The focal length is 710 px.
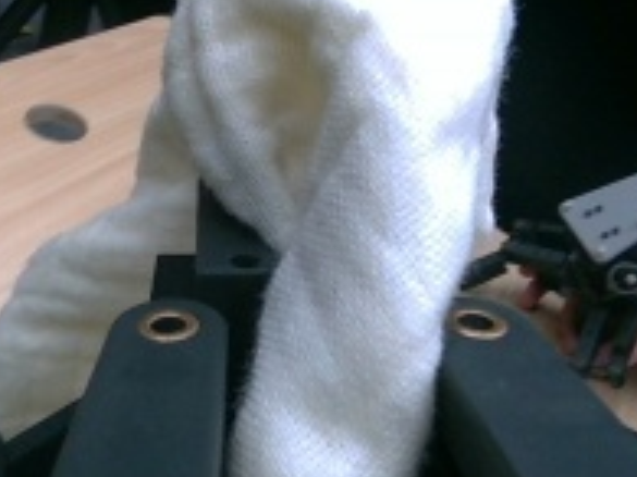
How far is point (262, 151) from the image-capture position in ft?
0.30

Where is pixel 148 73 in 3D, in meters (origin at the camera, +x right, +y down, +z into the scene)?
(-0.161, -0.156, 0.653)

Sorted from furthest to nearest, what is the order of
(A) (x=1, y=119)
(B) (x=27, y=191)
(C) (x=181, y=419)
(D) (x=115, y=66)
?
(D) (x=115, y=66)
(A) (x=1, y=119)
(B) (x=27, y=191)
(C) (x=181, y=419)

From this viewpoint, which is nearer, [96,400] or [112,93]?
[96,400]

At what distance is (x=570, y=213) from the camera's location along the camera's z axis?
1.661 ft

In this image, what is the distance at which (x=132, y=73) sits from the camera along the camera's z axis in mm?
642

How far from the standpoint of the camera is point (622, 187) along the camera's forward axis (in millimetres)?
504

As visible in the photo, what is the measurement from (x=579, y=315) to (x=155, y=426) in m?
0.53

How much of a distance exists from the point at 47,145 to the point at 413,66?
49.7 cm

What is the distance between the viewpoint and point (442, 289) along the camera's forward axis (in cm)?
7.5

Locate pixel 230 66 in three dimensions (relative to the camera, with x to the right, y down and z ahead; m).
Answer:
(-0.012, -0.023, 0.092)

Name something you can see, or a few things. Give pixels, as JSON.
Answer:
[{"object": "cloth", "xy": [338, 210]}]

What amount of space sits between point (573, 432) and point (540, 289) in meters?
0.57

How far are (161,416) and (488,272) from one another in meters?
0.58

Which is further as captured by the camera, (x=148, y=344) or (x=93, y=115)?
(x=93, y=115)

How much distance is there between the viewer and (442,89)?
0.08 meters

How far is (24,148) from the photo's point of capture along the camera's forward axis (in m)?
0.51

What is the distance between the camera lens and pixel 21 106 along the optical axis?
542mm
